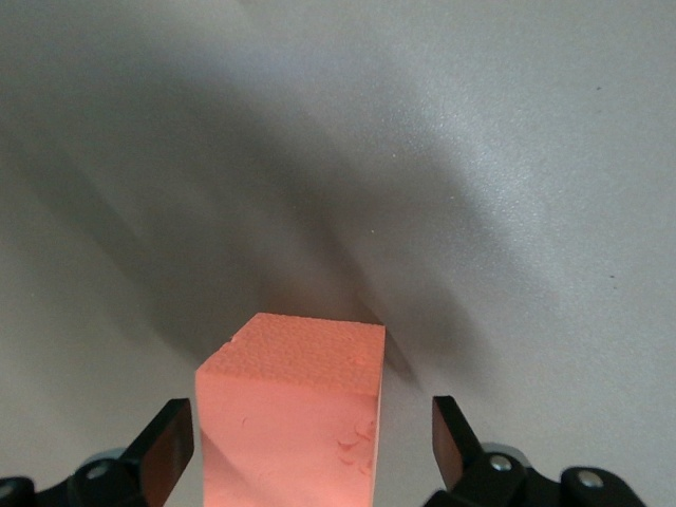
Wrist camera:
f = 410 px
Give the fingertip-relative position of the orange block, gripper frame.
left by 0.5 centimetres, up by 2.2 centimetres, back by 3.6 centimetres
